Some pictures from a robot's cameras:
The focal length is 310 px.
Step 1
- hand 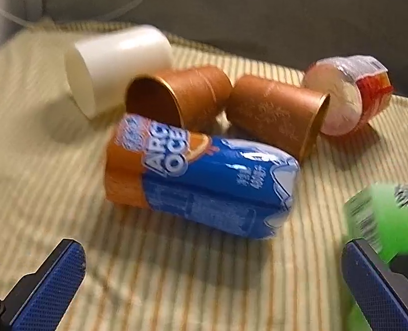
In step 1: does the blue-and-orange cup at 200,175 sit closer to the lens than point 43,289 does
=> No
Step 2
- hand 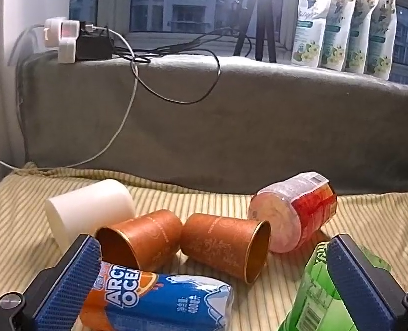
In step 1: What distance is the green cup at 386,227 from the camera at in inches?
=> About 6.7 inches.
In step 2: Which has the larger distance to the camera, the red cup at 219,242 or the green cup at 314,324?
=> The red cup is the more distant one.
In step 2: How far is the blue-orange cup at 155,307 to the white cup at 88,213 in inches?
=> It comes to 5.6 inches.
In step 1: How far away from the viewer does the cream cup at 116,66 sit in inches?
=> Close to 9.9 inches.
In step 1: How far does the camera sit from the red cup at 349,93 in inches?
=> Maybe 10.6 inches.
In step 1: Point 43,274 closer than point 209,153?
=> Yes
